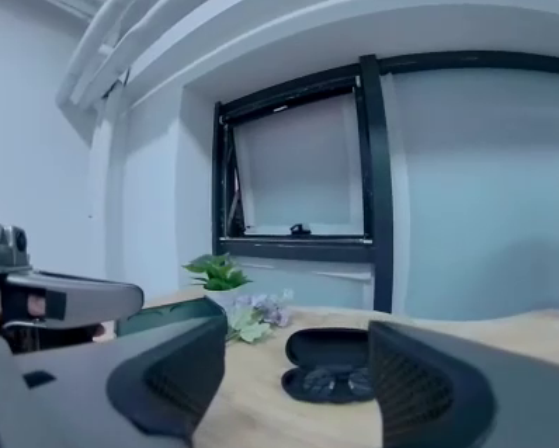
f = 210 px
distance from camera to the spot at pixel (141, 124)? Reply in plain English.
It's 120.3 cm away.
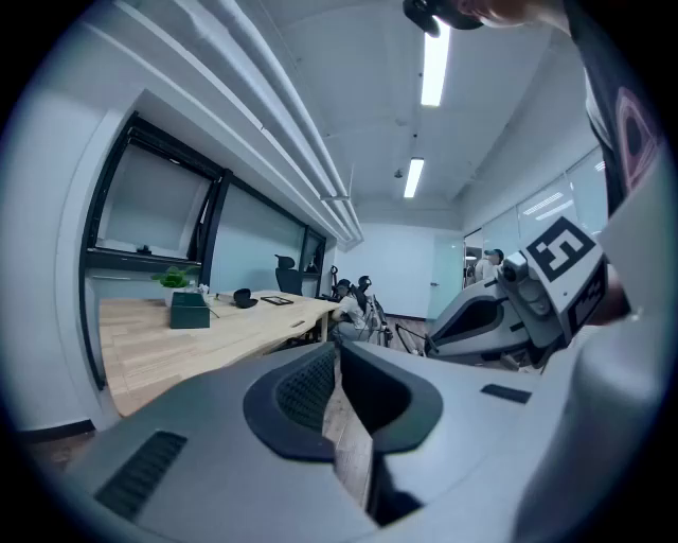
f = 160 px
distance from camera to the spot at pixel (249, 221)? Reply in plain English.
It's 163.7 cm away.
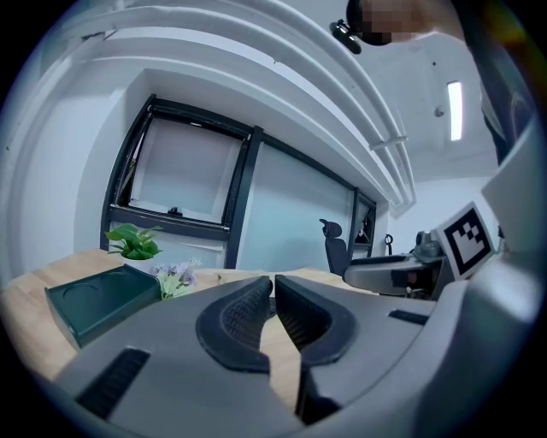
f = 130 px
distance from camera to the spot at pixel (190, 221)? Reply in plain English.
It's 81.8 cm away.
